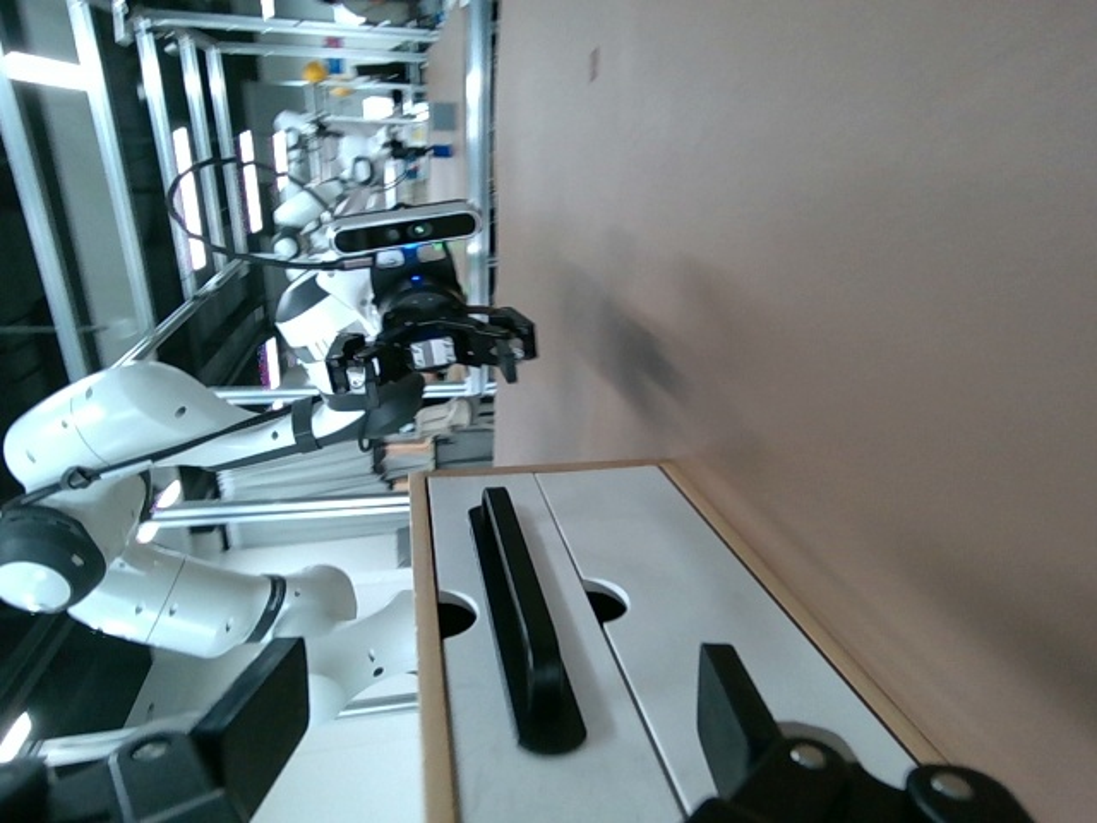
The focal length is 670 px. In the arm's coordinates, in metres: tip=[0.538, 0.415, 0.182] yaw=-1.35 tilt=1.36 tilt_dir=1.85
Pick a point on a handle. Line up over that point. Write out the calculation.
Handle: at (525, 626)
Going straight down, the gripper lands at: (1094, 576)
Offset right in the image ~ -0.104 m
Offset up in the image ~ -0.048 m
Image right, in the arm's axes = (cos(yaw), sin(yaw)) = (cos(-1.35), sin(-1.35)) = (0.219, -0.976)
Image up, in the arm's axes = (-sin(yaw), cos(yaw)) = (0.976, 0.219)
Move = offset right * image right + offset up * image up = -0.104 * (0.219, -0.976) + (-0.048) * (0.976, 0.219) = (-0.070, 0.091) m
New position = tip + move = (0.538, 0.415) + (-0.070, 0.091) = (0.468, 0.506) m
Distance to move = sqrt((-0.070)**2 + 0.091**2) = 0.115 m
Lined up to begin with (within 0.02 m)? 0.115 >= 0.02, so no
